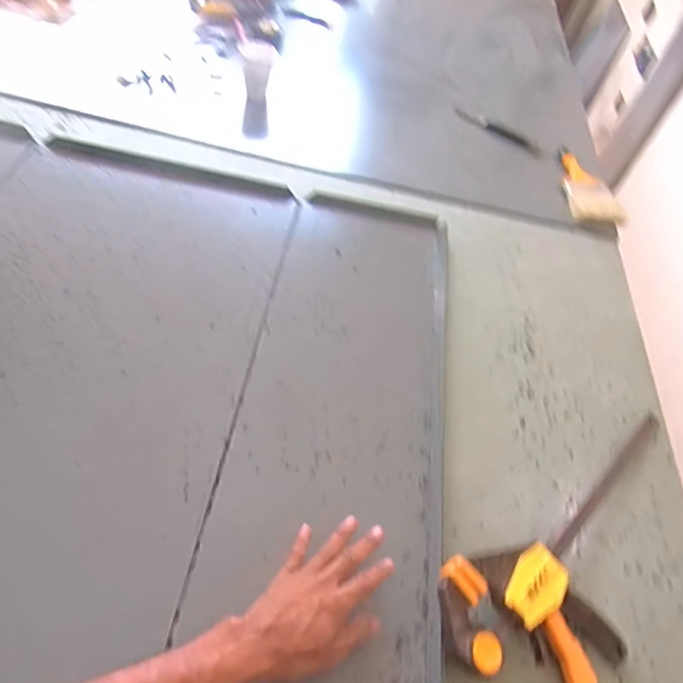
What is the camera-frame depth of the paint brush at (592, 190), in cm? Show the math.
Opposite edges: (558, 154), (626, 221)
Physical span parallel to the image plane ≈ 18.9 cm
Apparent span = √((626 − 558)² + (221 − 154)²) = 95 px
Focal length ≈ 540 px
Depth = focal length × physical span / apparent span = 540 × 18.9 / 95 = 107.4 cm
